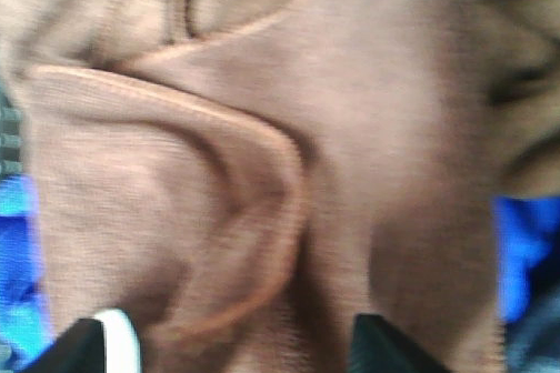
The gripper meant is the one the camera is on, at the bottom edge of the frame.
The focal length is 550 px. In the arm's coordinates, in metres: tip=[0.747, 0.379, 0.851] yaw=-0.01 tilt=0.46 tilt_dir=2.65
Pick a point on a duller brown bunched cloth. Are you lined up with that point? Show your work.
Duller brown bunched cloth: at (539, 92)
Spot straight below the gripper: (250, 331)
Error right in the picture ≈ 0.059 m
Error up in the picture ≈ 0.060 m
Picture right, in the arm's axes = (cos(yaw), sin(yaw)) = (cos(-0.01), sin(-0.01)) = (1.000, -0.010)
Picture up, in the arm's axes = (-sin(yaw), cos(yaw)) = (0.010, 1.000)
Move = error right × picture right + error up × picture up = 0.059 × (1.000, -0.010) + 0.060 × (0.010, 1.000) = (0.060, 0.059) m
New position = tip + move = (0.747, 0.379) + (0.060, 0.059) = (0.807, 0.438) m
Length of the move = √(0.060² + 0.059²) = 0.084 m
Lined up (within 0.02 m)? 0.084 ≥ 0.02, so no
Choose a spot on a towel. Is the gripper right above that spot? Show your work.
Towel: at (207, 192)
Spot straight below the gripper: (250, 331)
Error right in the picture ≈ -0.020 m
Error up in the picture ≈ 0.032 m
Picture right, in the arm's axes = (cos(yaw), sin(yaw)) = (cos(-0.01), sin(-0.01)) = (1.000, -0.010)
Picture up, in the arm's axes = (-sin(yaw), cos(yaw)) = (0.010, 1.000)
Move = error right × picture right + error up × picture up = -0.020 × (1.000, -0.010) + 0.032 × (0.010, 1.000) = (-0.020, 0.032) m
New position = tip + move = (0.747, 0.379) + (-0.020, 0.032) = (0.727, 0.411) m
Length of the move = √((-0.020)² + 0.032²) = 0.038 m
Lined up (within 0.02 m)? 0.038 ≥ 0.02, so no
